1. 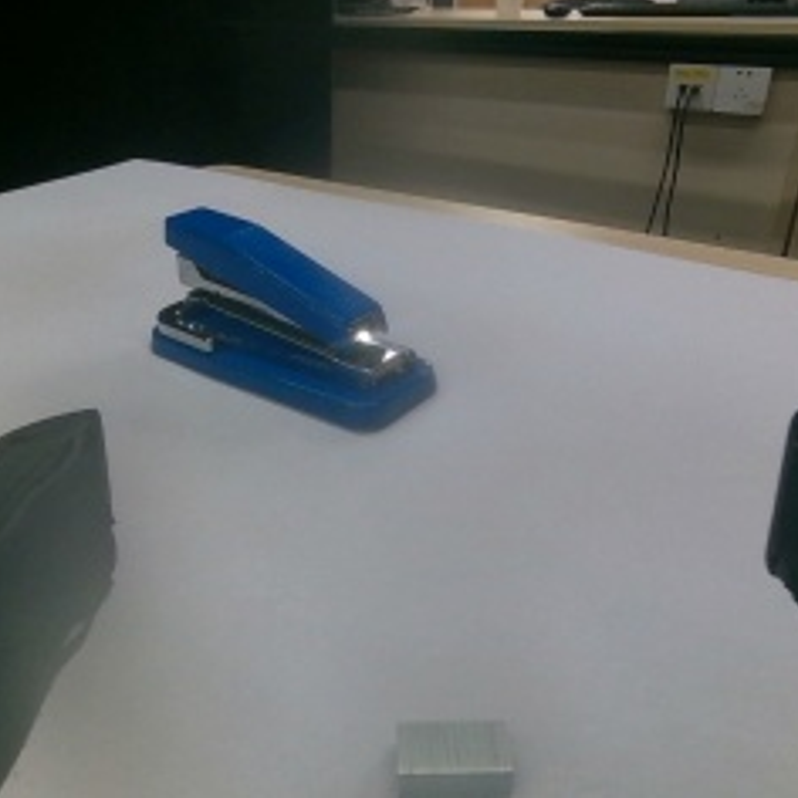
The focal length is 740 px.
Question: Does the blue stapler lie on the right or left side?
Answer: left

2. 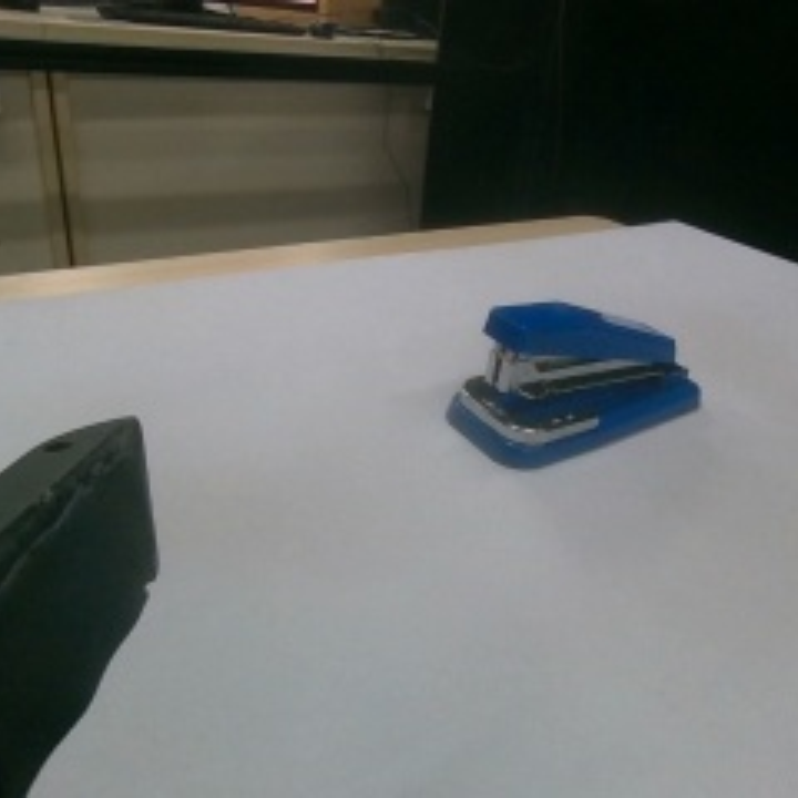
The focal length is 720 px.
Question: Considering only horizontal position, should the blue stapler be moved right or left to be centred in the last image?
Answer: left

